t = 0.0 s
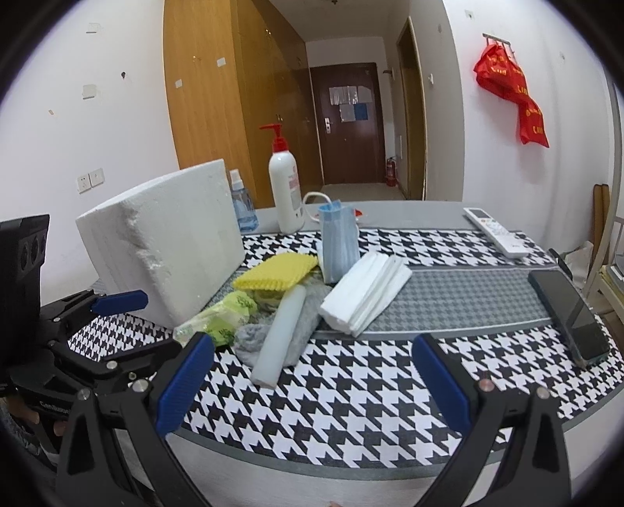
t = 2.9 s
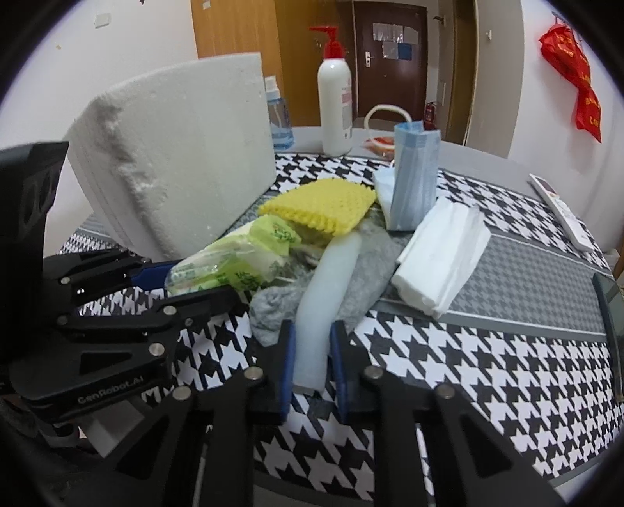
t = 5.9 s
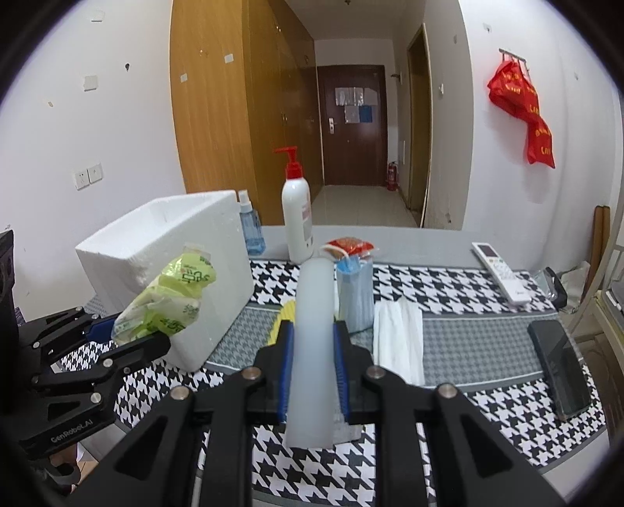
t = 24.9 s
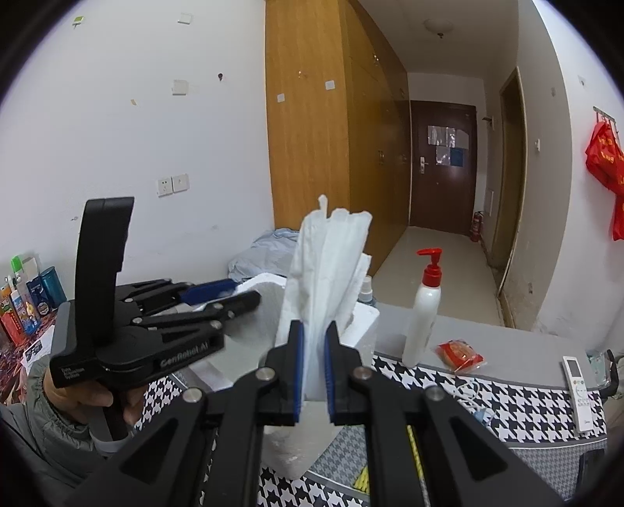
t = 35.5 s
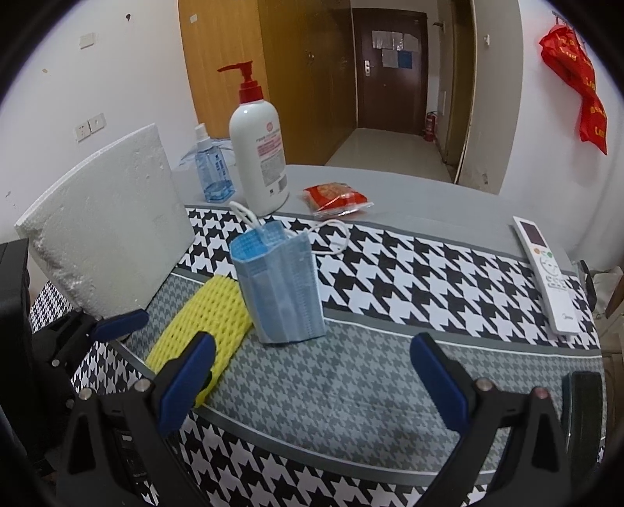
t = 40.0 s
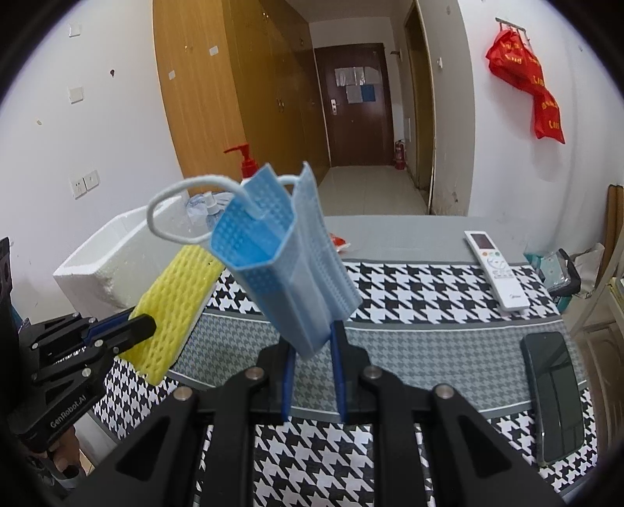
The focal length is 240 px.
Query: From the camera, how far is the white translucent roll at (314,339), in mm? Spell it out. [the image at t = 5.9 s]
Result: one hundred sixteen millimetres
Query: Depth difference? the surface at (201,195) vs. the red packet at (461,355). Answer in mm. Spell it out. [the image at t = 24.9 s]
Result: eight hundred twenty-eight millimetres
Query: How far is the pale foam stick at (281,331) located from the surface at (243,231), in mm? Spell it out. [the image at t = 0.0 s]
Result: three hundred eighteen millimetres
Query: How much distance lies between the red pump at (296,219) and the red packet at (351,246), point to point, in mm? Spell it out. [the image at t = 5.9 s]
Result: one hundred eight millimetres
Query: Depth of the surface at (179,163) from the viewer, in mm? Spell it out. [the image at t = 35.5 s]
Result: one thousand two hundred sixty-five millimetres
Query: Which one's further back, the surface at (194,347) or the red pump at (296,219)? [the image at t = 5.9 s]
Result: the red pump at (296,219)
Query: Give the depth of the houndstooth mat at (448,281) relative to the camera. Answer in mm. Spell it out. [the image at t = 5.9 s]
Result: three hundred fifty millimetres
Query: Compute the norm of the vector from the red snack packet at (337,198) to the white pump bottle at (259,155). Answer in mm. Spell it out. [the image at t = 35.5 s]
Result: one hundred four millimetres
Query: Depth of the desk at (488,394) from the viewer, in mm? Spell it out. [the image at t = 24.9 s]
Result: two hundred sixty-three millimetres
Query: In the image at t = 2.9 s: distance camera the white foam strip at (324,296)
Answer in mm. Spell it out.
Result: one hundred thirty-one millimetres
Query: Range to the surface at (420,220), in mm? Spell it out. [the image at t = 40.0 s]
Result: four hundred forty-six millimetres
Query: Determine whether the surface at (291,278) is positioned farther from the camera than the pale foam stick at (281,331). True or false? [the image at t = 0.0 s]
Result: true
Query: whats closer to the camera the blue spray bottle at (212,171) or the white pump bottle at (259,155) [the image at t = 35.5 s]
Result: the white pump bottle
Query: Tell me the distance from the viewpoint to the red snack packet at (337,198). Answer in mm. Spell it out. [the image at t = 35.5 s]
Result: two hundred seventy-two millimetres
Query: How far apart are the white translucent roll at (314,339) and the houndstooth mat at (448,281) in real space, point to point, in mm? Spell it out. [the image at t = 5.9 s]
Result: three hundred twenty-three millimetres
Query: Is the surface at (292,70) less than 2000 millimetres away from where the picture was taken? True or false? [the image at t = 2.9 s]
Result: true
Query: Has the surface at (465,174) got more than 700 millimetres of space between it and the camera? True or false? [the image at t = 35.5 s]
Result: true
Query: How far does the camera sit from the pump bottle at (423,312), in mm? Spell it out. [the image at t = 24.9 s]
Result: three hundred eight millimetres
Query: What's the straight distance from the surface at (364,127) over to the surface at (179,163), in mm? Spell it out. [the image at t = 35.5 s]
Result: two thousand nine hundred twenty-two millimetres
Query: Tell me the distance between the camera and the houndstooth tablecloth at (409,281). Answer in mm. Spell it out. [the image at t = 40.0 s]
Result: three hundred eighteen millimetres
